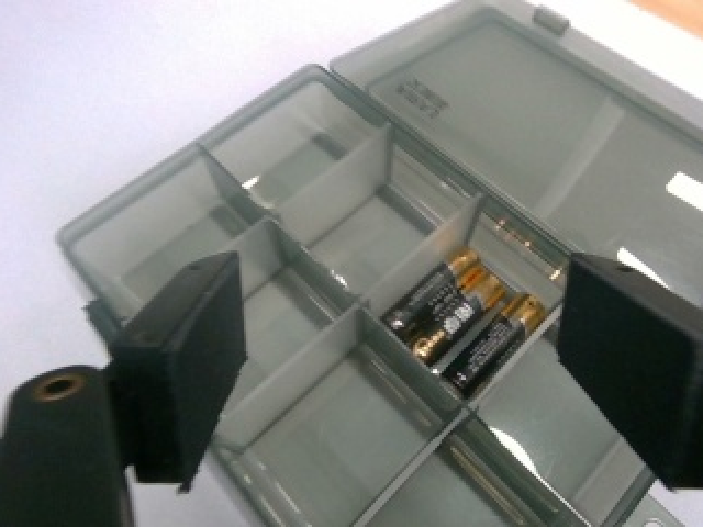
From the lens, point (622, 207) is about 21.6 centimetres away.
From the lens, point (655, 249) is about 20.6 centimetres away.
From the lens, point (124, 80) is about 26.8 centimetres away.
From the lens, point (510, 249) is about 20.7 centimetres away.
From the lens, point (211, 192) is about 21.8 centimetres away.
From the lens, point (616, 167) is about 22.6 centimetres away.
